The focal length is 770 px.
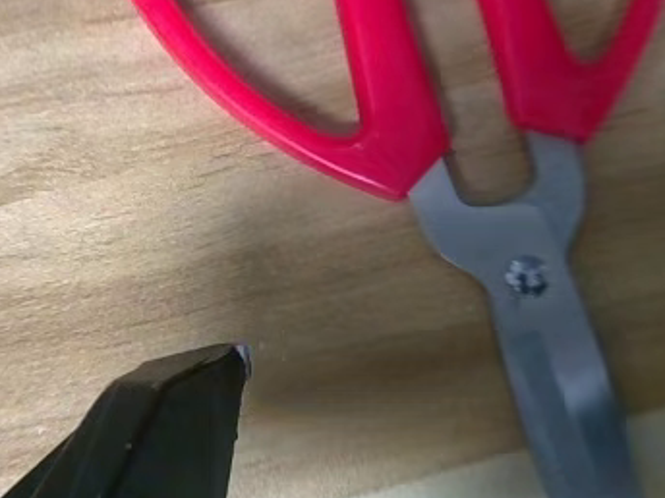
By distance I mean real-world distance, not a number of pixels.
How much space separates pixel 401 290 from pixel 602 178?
0.122 ft

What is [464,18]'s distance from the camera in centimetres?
12.4

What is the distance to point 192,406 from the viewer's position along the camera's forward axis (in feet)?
0.282

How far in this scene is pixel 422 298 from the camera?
0.396 ft

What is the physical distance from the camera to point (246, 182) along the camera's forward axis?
0.126 metres

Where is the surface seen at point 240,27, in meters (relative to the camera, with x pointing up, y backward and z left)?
(0.035, -0.128, 0.014)

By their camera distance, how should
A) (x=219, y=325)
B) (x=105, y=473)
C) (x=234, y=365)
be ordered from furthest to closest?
(x=219, y=325), (x=234, y=365), (x=105, y=473)

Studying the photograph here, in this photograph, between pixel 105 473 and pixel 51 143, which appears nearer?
pixel 105 473

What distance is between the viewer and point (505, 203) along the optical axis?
115 millimetres

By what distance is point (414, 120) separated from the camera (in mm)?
117

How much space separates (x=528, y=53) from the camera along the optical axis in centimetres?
11.6

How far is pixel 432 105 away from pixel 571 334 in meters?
0.041

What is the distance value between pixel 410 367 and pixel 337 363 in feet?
0.038

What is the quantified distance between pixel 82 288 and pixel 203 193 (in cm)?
2.4

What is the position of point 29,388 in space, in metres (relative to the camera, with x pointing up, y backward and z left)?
(-0.022, -0.126, 0.047)

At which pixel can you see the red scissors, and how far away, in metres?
[403,10], 0.119 metres

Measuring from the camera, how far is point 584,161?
12.0 centimetres
